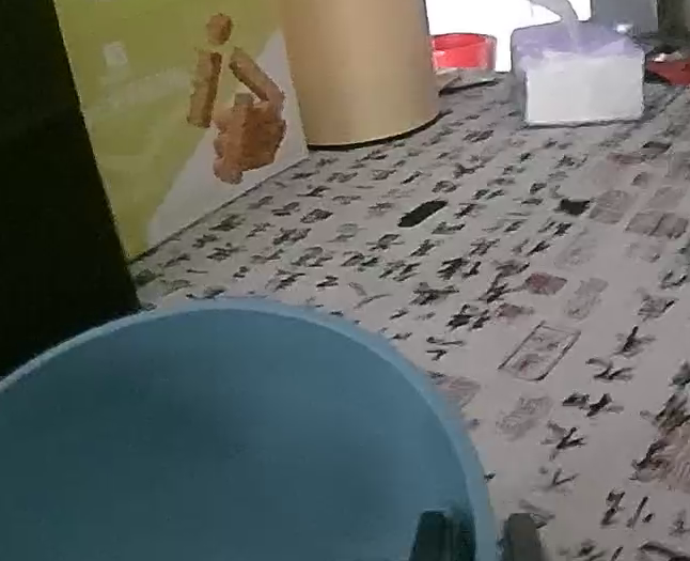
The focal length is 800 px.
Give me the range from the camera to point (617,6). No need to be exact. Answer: about 304 centimetres
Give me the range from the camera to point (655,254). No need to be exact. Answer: about 44 centimetres
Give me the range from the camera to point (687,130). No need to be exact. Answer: about 61 centimetres
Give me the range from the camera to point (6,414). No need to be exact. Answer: about 18 centimetres
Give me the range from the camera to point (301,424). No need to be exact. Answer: about 19 centimetres
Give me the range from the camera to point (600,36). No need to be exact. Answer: about 64 centimetres
